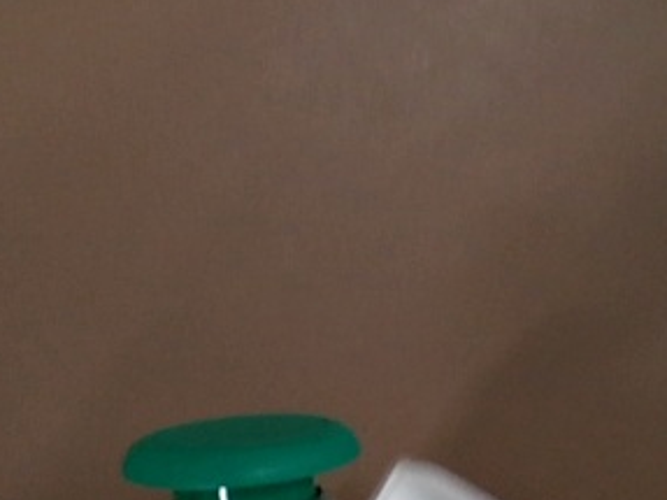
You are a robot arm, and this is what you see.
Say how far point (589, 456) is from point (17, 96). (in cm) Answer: 26.5
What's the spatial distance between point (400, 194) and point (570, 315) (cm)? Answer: 8.4
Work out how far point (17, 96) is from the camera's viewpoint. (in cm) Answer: 34.7
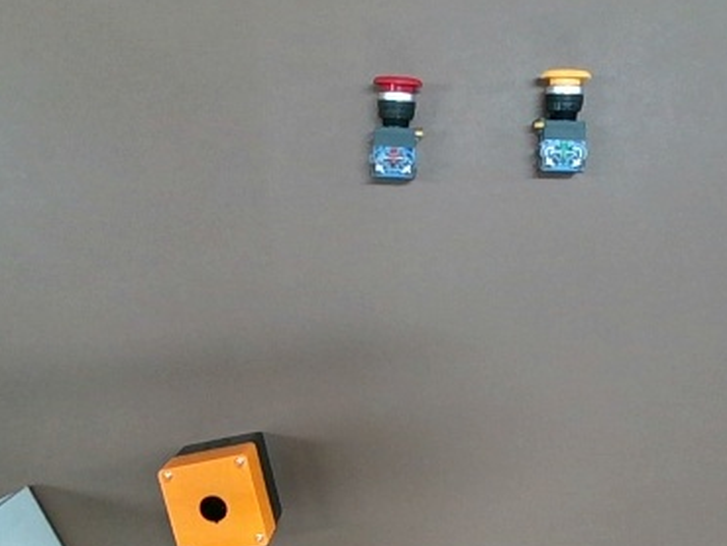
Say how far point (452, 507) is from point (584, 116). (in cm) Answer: 34.4
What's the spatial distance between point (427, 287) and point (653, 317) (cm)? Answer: 18.9
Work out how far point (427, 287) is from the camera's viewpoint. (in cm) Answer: 62.6
